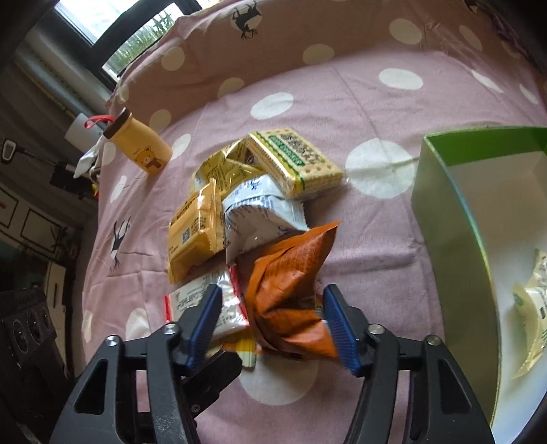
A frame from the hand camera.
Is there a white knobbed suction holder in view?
No.
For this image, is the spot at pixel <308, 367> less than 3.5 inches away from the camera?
No.
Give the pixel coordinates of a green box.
<448, 211>
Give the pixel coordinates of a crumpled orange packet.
<287, 291>
